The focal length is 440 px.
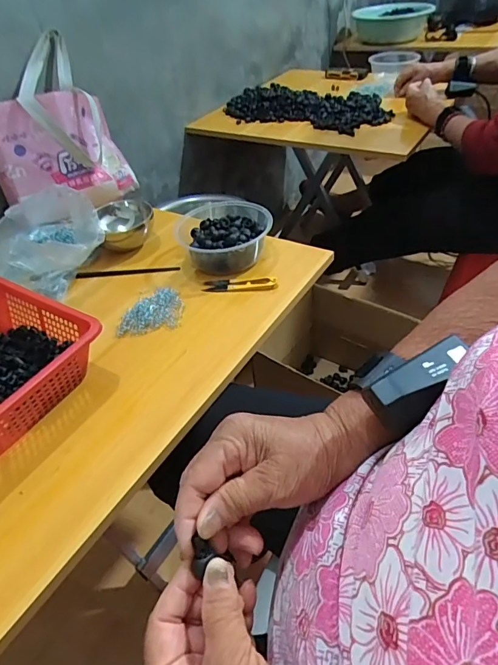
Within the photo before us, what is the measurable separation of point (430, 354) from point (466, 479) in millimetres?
88

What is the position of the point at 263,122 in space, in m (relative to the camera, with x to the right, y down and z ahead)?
(0.035, -0.517, 1.073)

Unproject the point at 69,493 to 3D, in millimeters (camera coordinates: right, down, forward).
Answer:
(-170, 153, 412)

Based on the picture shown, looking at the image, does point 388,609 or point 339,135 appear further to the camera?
point 339,135

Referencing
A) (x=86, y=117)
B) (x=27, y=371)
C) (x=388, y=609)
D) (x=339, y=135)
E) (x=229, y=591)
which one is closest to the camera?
(x=388, y=609)

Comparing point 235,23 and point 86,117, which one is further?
point 235,23

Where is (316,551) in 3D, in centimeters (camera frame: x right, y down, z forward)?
(4.0, 12.9, 25.6)

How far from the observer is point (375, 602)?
0.644ft

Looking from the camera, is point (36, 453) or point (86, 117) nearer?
point (36, 453)

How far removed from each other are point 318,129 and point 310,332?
48.0 centimetres

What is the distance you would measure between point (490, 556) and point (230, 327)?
42.6 centimetres

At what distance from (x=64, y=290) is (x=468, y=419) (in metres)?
0.591

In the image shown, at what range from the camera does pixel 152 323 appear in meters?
0.567

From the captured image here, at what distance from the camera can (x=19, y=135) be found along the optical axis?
0.705 m

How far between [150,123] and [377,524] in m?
1.037

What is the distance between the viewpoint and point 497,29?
165.6cm

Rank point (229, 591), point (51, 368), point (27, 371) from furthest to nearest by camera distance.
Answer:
point (27, 371)
point (51, 368)
point (229, 591)

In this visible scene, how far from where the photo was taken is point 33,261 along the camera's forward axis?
2.014 feet

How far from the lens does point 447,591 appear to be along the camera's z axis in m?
0.174

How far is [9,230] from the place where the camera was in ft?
2.365

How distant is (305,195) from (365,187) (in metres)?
0.210

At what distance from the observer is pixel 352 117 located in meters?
1.044

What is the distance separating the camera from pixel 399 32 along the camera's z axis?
1.529m
